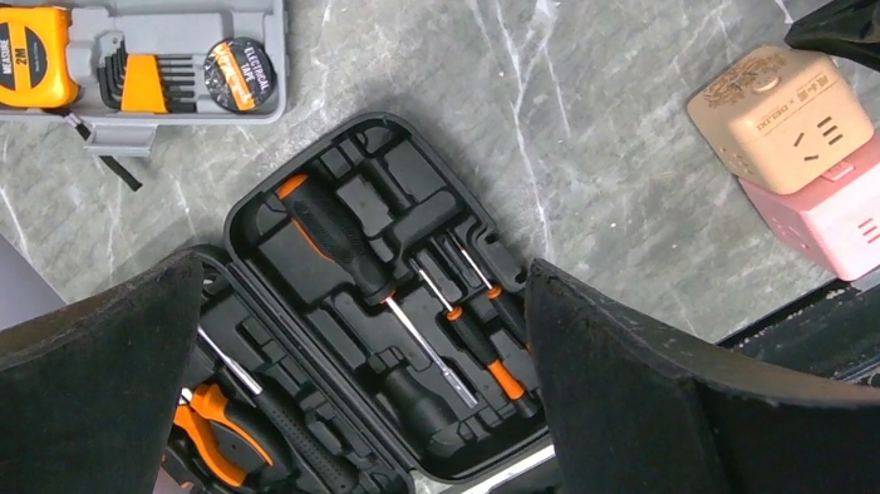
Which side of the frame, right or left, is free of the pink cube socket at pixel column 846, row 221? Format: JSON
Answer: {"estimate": "left"}
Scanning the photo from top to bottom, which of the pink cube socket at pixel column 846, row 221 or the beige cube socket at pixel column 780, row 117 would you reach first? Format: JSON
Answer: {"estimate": "the beige cube socket"}
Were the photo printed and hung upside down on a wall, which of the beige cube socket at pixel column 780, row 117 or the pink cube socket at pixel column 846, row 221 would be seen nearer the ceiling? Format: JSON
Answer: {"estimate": "the pink cube socket"}
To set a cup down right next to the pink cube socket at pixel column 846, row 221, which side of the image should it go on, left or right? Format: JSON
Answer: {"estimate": "right"}
